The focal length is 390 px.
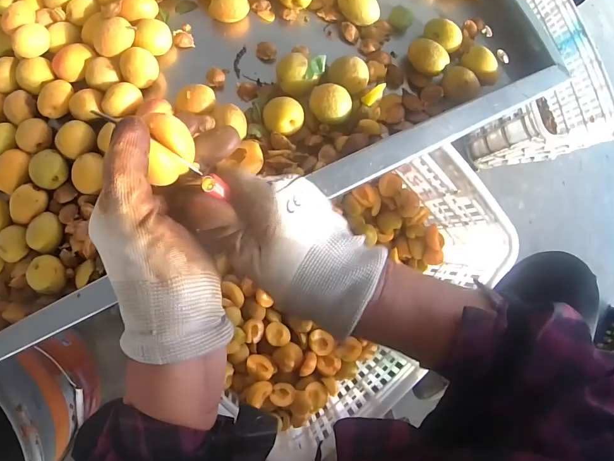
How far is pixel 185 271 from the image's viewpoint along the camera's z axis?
0.662 ft

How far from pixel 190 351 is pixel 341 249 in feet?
0.37

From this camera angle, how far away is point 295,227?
23.4 centimetres

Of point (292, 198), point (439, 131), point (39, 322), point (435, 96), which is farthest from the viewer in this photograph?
point (435, 96)

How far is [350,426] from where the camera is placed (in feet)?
1.46

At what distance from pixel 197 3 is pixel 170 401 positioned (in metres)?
0.41

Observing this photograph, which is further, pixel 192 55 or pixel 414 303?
pixel 192 55

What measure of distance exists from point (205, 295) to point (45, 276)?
203 millimetres

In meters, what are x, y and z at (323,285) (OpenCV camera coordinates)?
(0.010, 0.033, 0.238)

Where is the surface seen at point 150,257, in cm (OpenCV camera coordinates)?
(-7.9, 1.4, 18.6)

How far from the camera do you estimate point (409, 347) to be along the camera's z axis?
0.812ft

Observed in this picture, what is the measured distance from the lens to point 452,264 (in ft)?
2.35

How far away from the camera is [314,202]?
9.94 inches

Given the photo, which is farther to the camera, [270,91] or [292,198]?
[270,91]

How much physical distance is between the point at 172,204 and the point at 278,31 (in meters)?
0.28

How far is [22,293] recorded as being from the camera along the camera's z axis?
1.029ft

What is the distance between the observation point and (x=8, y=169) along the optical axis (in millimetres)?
303

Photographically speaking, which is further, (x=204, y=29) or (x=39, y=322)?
(x=204, y=29)

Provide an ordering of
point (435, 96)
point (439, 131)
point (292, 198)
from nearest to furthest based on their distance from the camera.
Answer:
1. point (292, 198)
2. point (439, 131)
3. point (435, 96)

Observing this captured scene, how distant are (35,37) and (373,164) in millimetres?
366

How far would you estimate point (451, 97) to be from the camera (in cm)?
38.8

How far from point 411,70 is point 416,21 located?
76 mm

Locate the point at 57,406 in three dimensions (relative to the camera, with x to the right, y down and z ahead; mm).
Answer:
(-375, 275, 464)
